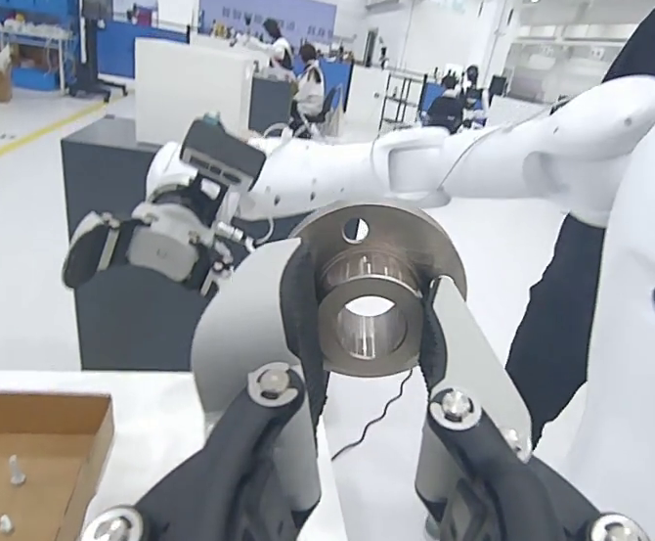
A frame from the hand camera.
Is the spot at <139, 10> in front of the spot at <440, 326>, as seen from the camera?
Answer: No
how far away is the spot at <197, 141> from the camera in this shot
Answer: 40.1 cm
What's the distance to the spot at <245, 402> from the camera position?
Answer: 8.7 cm
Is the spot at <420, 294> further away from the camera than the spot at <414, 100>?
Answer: No
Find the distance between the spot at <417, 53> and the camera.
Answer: 647.7 cm
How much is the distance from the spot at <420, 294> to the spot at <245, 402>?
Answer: 6.0 cm
